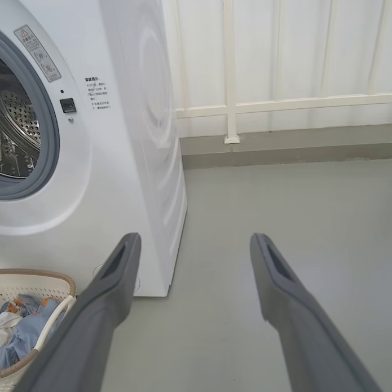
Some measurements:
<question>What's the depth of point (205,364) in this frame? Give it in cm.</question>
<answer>52</answer>
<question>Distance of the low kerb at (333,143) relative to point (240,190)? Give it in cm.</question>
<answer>48</answer>
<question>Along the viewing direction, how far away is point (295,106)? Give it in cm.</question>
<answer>119</answer>
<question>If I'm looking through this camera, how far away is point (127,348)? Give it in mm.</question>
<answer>554</answer>
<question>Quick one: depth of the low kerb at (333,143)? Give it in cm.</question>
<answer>121</answer>
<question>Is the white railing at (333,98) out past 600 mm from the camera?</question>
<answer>yep</answer>
